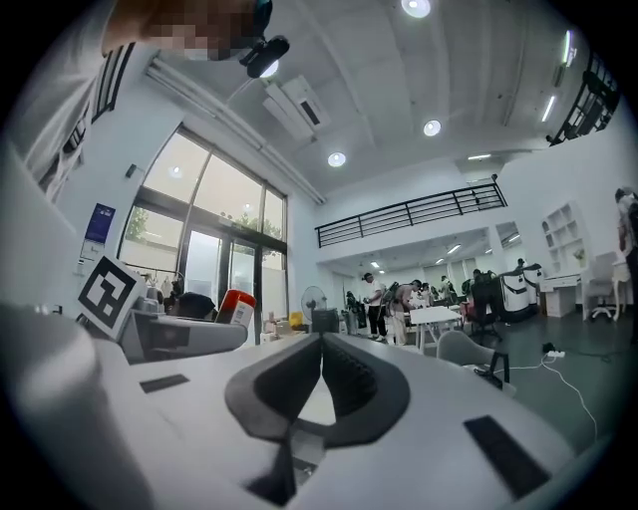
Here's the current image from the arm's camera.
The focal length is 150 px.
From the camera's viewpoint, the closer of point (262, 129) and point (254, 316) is point (254, 316).
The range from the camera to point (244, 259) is 9.9 feet.
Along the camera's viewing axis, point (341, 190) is 17.4 feet out.
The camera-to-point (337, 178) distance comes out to 17.8 feet.
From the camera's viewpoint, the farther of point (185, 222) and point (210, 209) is point (210, 209).
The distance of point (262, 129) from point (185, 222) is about 11.9 feet.
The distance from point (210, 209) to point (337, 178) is 15.0 feet.
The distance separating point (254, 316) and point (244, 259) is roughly 4.1 feet.
